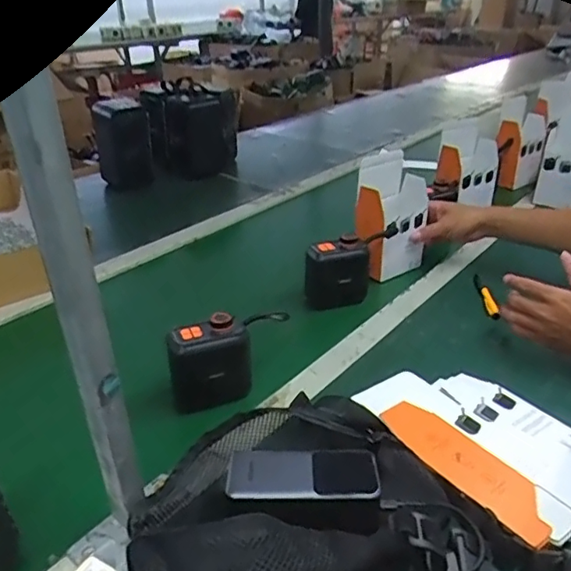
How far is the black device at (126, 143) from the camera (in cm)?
125.3
